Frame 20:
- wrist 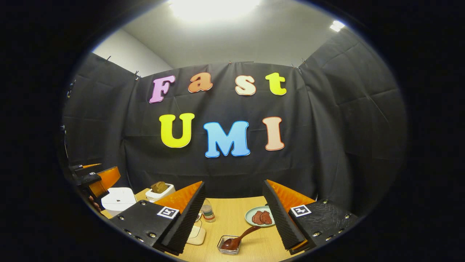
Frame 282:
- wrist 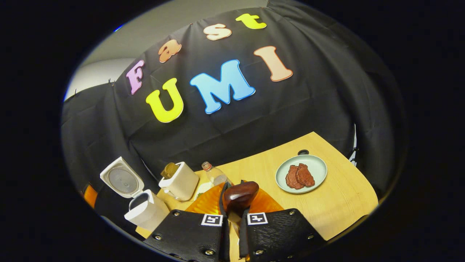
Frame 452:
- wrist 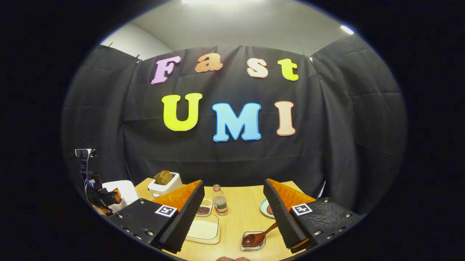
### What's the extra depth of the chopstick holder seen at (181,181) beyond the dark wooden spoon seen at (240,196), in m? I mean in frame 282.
The range offset of the chopstick holder seen at (181,181) beyond the dark wooden spoon seen at (240,196) is 0.462 metres.

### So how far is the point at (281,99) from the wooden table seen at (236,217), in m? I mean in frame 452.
Going straight from the point at (281,99) to the wooden table seen at (236,217) covers 0.973 metres.

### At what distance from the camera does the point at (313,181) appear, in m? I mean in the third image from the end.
From the lens, the point at (313,181) is about 0.873 metres away.

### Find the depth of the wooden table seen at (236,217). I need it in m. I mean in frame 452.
The estimated depth of the wooden table seen at (236,217) from the camera is 0.430 metres.

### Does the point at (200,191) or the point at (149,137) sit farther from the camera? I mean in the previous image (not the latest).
Of the point at (200,191) and the point at (149,137), the one with the larger depth is the point at (149,137).

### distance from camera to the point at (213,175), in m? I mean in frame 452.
Relative to the camera, the point at (213,175) sits at a depth of 0.845 metres.

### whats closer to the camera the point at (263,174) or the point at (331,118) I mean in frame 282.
Of the point at (263,174) and the point at (331,118), the one in front from the camera's view is the point at (263,174).

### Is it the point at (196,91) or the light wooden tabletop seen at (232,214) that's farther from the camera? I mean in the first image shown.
Of the point at (196,91) and the light wooden tabletop seen at (232,214), the one with the larger depth is the point at (196,91).

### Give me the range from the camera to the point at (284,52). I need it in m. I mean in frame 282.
The camera sees the point at (284,52) at a depth of 0.550 metres.

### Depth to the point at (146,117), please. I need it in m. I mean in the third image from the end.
The camera is separated from the point at (146,117) by 0.851 metres.

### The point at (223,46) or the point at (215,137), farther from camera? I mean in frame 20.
Of the point at (223,46) and the point at (215,137), the more remote from the camera is the point at (223,46).

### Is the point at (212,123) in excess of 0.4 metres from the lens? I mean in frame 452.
yep

